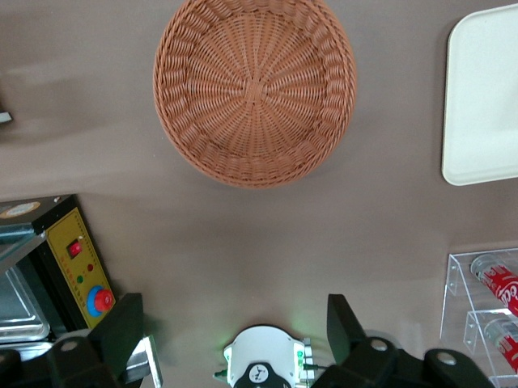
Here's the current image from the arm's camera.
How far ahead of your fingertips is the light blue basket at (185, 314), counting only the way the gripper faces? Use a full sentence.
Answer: This image doesn't seem to have a light blue basket in it.
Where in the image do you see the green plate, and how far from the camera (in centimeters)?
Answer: This photo doesn't show any green plate.
Find the basket. Give the pixel, then the depth in centimeters.
Answer: (255, 90), 48.9 cm
